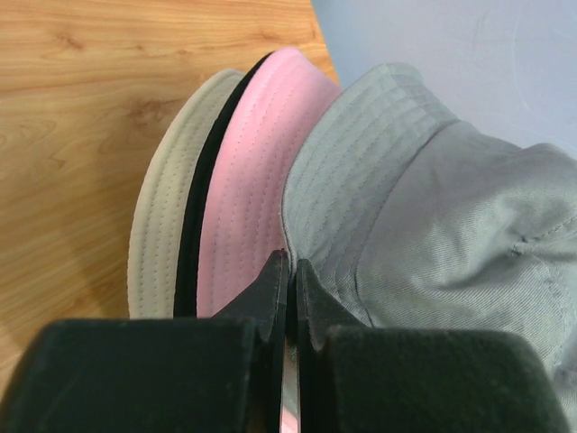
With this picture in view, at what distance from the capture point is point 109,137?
269 mm

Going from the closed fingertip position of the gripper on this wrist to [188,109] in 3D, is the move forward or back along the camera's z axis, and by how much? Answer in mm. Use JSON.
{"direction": "forward", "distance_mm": 21}

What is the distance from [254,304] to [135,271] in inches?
3.31

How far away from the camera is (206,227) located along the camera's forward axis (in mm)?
146

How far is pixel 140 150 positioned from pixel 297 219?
0.195m

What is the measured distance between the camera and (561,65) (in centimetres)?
46.8

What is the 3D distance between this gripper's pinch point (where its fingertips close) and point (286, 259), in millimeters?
15

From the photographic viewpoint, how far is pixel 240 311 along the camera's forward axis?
86 mm

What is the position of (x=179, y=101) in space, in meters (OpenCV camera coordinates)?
(-0.106, -0.109, 0.325)

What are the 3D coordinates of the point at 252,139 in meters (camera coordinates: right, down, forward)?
(-0.019, -0.036, 0.160)

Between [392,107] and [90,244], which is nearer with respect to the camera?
[392,107]

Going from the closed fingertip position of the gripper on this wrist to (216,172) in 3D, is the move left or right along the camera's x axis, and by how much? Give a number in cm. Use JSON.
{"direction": "left", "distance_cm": 3.2}

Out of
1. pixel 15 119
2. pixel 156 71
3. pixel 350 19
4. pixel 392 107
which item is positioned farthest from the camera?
pixel 350 19

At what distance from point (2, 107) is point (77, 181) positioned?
0.060 metres

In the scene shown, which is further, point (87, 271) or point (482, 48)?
point (482, 48)

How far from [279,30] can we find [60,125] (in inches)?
12.74

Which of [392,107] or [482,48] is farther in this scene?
[482,48]

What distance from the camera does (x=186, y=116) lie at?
16.8cm

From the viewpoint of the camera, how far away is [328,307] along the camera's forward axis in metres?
0.090

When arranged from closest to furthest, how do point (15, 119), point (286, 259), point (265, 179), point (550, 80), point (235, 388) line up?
point (235, 388) → point (286, 259) → point (265, 179) → point (15, 119) → point (550, 80)

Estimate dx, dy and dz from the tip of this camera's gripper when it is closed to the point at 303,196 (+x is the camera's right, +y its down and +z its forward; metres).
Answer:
(0.005, -0.029, 0.007)

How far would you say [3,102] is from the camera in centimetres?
22.0

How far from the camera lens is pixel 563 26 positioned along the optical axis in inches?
17.82

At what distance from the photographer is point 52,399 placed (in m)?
0.030

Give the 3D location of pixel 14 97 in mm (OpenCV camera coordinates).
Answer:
(-181, -79, 225)

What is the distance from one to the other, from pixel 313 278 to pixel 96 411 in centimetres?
8.8

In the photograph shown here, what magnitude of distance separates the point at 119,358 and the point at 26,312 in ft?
0.780
